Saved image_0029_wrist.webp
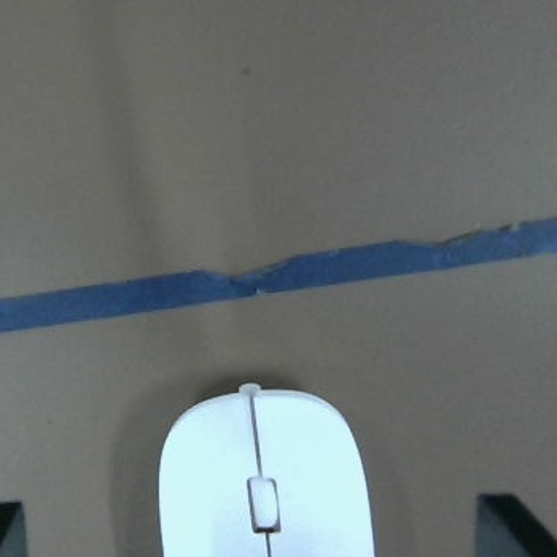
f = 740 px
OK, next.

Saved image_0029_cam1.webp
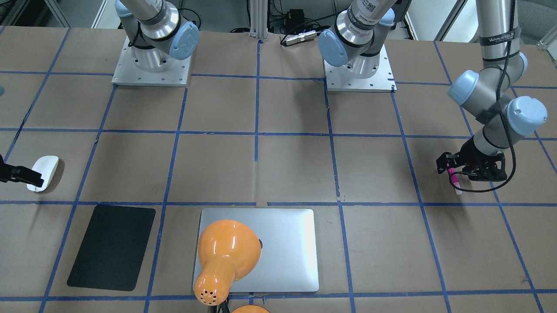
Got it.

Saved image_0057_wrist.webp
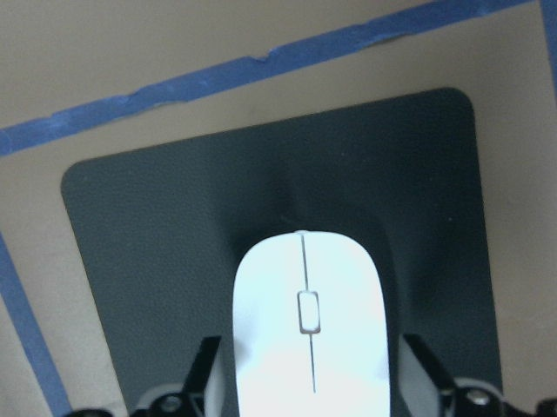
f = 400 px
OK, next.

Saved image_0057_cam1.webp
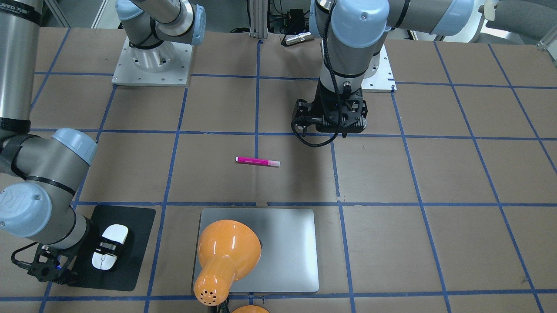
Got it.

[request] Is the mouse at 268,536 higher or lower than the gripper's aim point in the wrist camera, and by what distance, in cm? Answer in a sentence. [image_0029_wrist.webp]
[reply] According to the wrist camera, the mouse at 268,536 sits relative to the claw's center line at 2.3 cm down.
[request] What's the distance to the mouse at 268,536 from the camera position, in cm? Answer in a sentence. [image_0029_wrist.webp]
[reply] Seen from the camera, the mouse at 268,536 lies at a depth of 19.7 cm.
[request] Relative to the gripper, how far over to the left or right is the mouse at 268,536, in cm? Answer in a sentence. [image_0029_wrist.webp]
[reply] Laterally, the mouse at 268,536 lies away from the gripper tips by 0.9 cm right.
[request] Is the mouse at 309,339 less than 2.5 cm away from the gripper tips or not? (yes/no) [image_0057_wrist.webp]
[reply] yes
